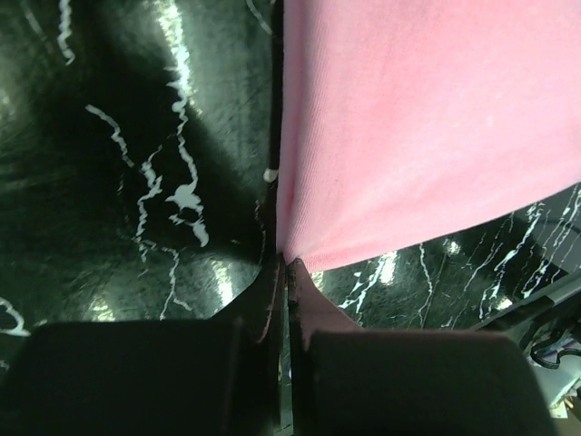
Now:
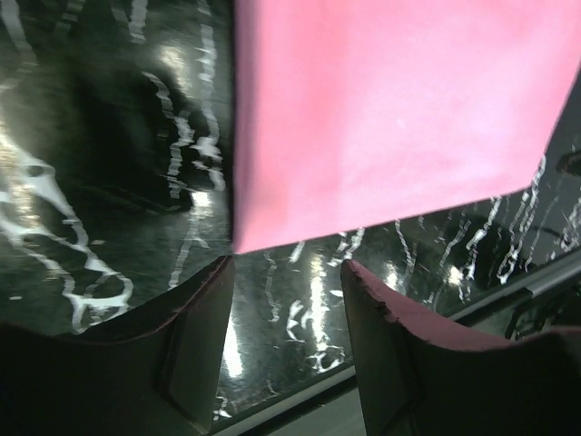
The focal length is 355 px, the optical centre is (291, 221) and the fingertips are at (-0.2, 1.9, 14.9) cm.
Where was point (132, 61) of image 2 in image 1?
[68, 92]
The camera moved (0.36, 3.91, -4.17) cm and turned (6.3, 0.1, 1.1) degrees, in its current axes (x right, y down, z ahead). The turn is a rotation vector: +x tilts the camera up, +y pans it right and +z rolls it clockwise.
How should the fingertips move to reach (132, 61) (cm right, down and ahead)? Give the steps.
Match in image 1: (68, 92)
Lens distortion: small
Corrected for the turn = (68, 92) rotated by (-6.3, -0.1, -1.1) degrees = (72, 139)
Shift in y = 139 - 61 = 78 px
Pixels from centre = 139 - 221 = -82 px
Depth = (focal length * move down - pixels from centre * move ahead) / shift = (355 * 3.91 - (-82) * (-4.17)) / 78 = (1388.05 - 341.94) / 78 = 1046.11 / 78 = 13.4 cm
Right of the camera = (x - centre x) * depth / focal length = (132 - 291) * 13.4 / 355 = -6.0 cm
Down from the camera = (y - centre y) * depth / focal length = (61 - 221) * 13.4 / 355 = -6.0 cm
From the fingertips = (right, down, depth) - fingertips = (-6.0, -6.0, 13.4) - (-0.2, 1.9, 14.9) = (-5.8, -7.9, -1.5) cm
Would the fingertips close on that exact spot? no
